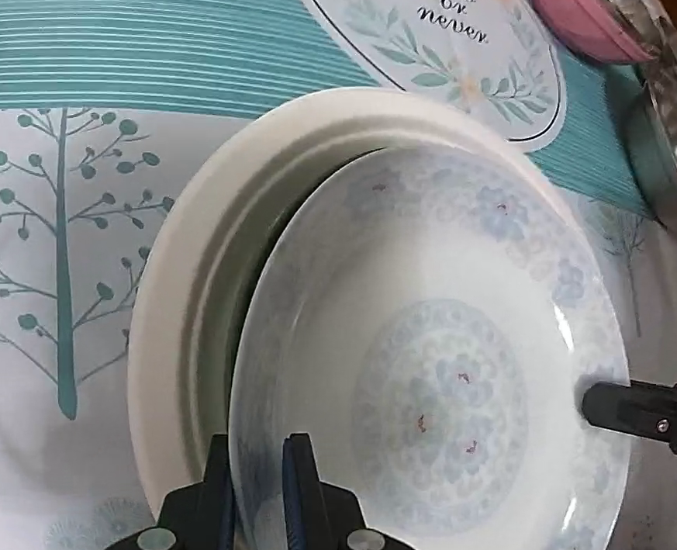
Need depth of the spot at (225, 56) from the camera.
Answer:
Approximately 17.5 centimetres
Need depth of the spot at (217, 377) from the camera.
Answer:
Approximately 13.3 centimetres
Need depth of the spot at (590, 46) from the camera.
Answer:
Approximately 28.6 centimetres
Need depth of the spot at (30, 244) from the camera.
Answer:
Approximately 12.8 centimetres
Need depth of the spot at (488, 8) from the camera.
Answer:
Approximately 27.3 centimetres
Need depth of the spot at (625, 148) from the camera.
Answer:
Approximately 31.3 centimetres
